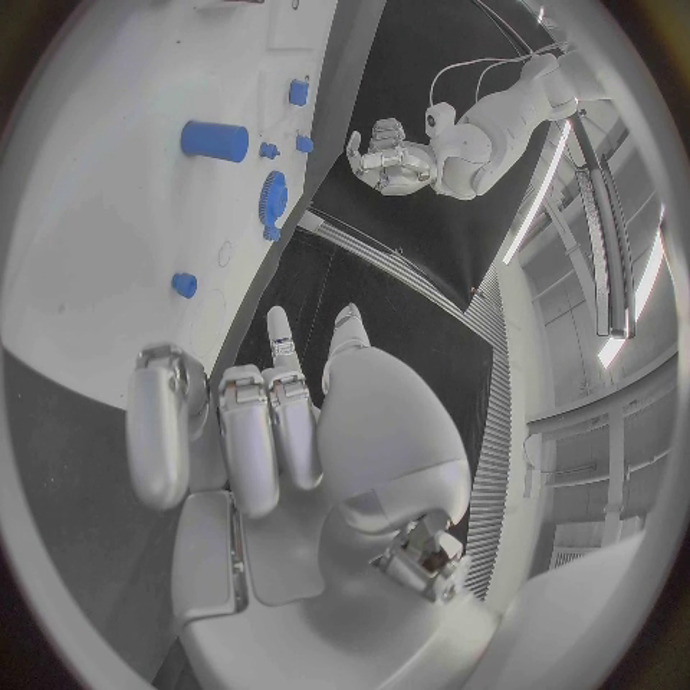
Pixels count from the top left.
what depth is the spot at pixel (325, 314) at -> 86.9 cm
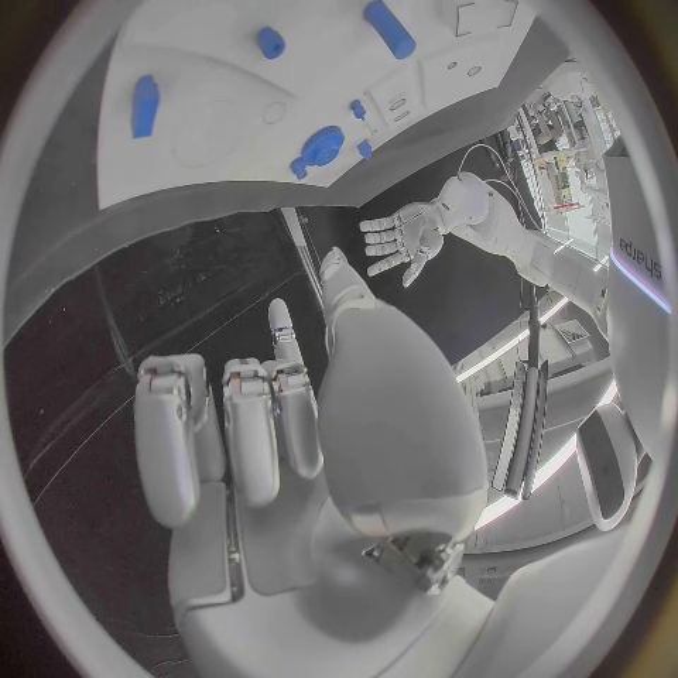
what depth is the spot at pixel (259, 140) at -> 14.8 cm
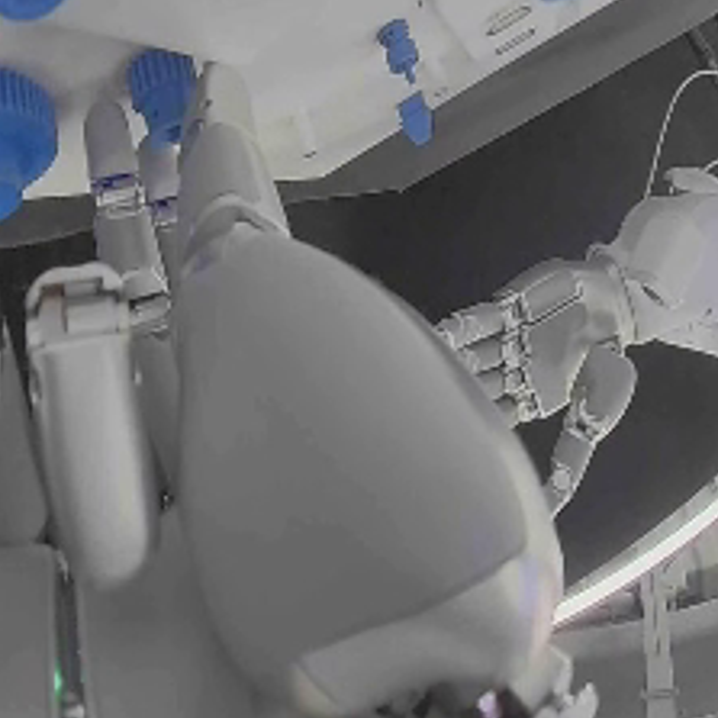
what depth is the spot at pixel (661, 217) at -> 27.0 cm
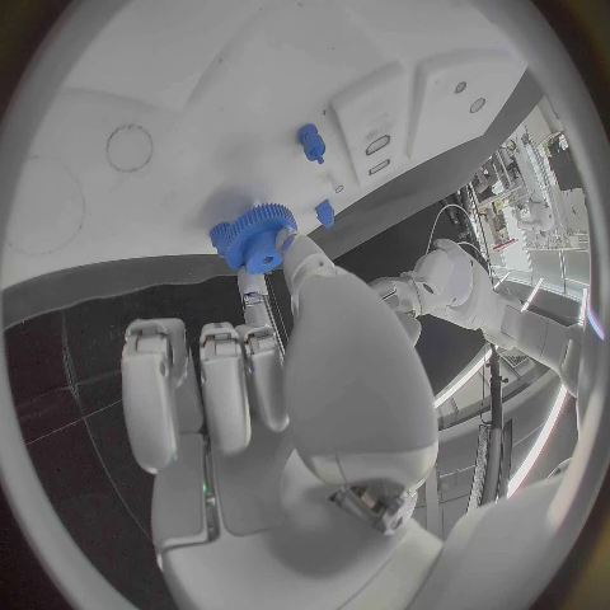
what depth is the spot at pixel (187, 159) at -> 7.0 cm
